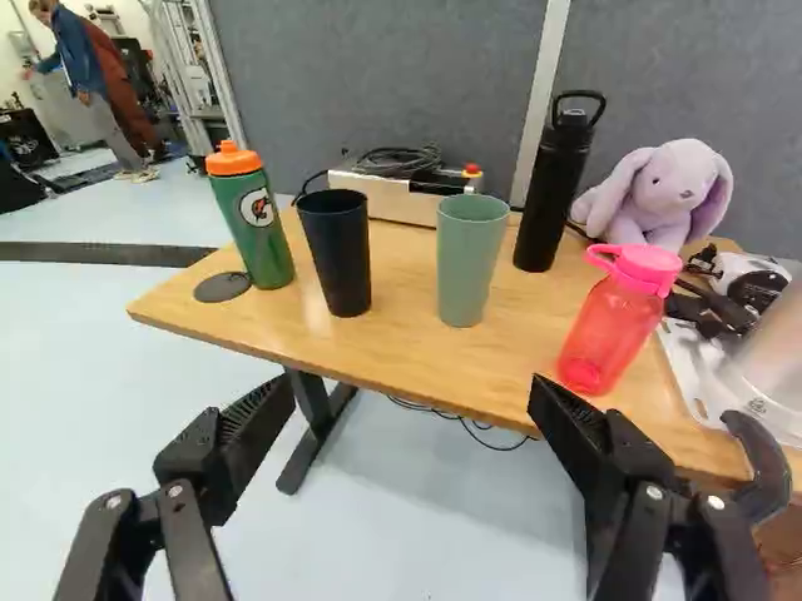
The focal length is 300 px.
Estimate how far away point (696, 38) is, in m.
0.51
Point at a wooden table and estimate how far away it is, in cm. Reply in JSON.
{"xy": [414, 344], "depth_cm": 39.9}
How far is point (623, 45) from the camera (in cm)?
54.4
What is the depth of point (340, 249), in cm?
36.4
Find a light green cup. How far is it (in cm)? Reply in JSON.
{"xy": [471, 256], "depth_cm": 34.8}
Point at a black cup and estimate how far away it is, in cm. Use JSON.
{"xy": [335, 253], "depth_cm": 36.6}
